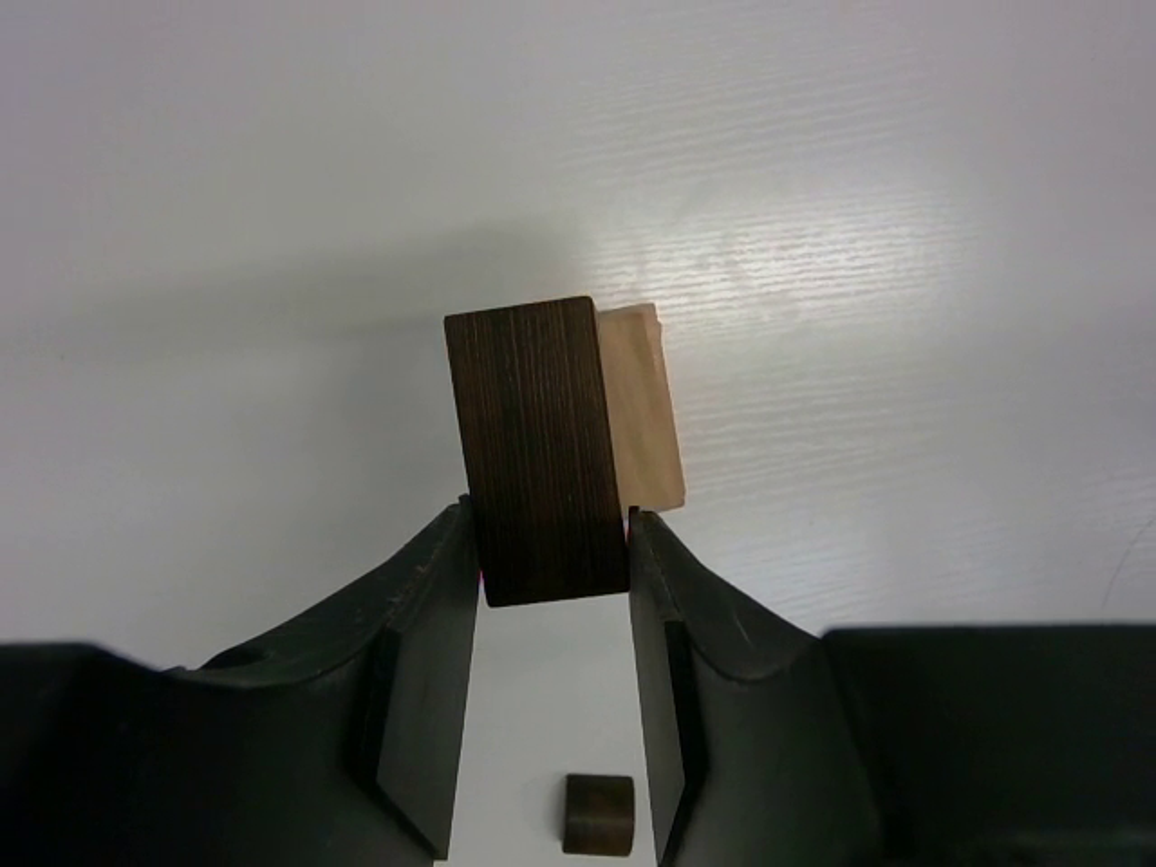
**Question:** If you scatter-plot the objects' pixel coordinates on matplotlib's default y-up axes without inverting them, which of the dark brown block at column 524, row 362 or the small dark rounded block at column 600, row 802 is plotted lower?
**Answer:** the dark brown block

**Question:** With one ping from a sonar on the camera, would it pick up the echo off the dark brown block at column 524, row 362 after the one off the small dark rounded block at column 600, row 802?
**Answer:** no

